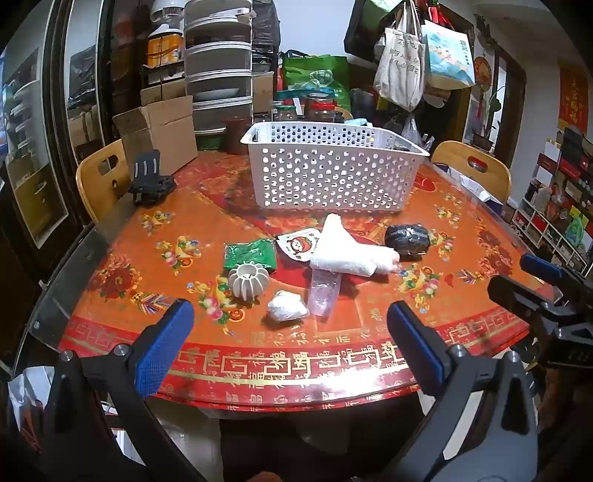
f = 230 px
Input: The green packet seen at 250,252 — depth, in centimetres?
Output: 28.4 cm
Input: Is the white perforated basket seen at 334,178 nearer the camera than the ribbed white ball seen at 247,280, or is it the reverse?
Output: the ribbed white ball
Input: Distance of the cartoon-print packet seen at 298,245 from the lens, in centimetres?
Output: 30.2 cm
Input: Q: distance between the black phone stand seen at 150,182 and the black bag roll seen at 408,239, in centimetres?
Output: 47.1 cm
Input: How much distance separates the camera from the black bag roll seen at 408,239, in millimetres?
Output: 275 mm
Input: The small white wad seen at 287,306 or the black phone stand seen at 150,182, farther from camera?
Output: the black phone stand
